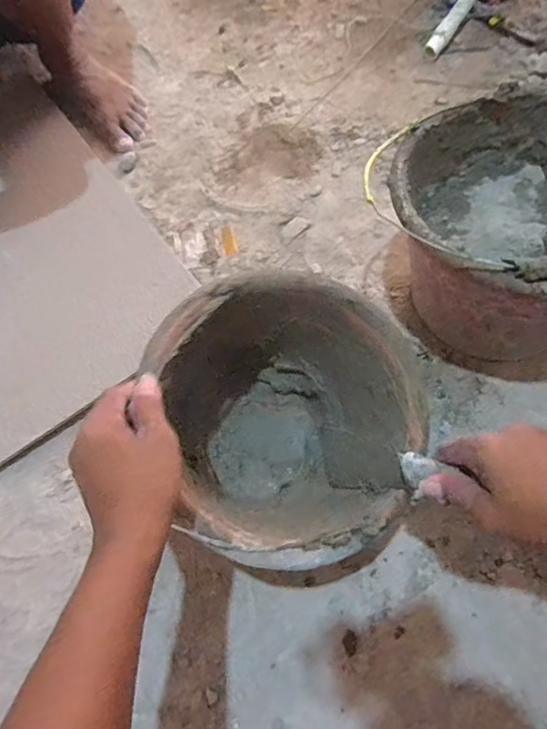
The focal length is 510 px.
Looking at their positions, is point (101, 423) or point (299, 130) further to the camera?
point (299, 130)

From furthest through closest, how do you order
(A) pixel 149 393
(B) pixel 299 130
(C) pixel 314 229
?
(B) pixel 299 130
(C) pixel 314 229
(A) pixel 149 393

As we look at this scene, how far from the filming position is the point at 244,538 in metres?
0.40

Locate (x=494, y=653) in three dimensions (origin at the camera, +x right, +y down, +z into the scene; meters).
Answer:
(0.228, 0.299, 0.523)

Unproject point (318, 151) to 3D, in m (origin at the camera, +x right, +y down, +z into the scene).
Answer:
(0.070, -0.329, 0.803)

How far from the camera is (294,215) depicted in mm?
751

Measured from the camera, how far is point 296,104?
85.5 centimetres

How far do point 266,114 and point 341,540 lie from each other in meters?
0.70

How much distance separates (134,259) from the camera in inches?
28.08

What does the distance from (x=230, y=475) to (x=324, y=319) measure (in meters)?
0.20

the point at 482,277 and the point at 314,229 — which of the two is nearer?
the point at 482,277

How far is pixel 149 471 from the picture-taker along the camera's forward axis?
34.2cm

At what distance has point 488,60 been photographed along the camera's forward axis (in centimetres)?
87.5

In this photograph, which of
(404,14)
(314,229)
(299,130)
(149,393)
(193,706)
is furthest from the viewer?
(404,14)

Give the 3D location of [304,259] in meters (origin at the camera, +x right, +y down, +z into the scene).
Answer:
(0.043, -0.145, 0.719)

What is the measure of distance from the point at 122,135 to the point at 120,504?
2.239 ft

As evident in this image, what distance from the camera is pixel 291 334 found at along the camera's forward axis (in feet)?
1.80

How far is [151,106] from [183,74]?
0.10 meters

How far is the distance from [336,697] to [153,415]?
36.1cm

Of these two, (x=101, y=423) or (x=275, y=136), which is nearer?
(x=101, y=423)

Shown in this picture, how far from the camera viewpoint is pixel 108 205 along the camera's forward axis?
29.49 inches

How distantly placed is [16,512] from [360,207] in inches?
24.00

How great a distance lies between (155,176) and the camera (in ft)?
2.64
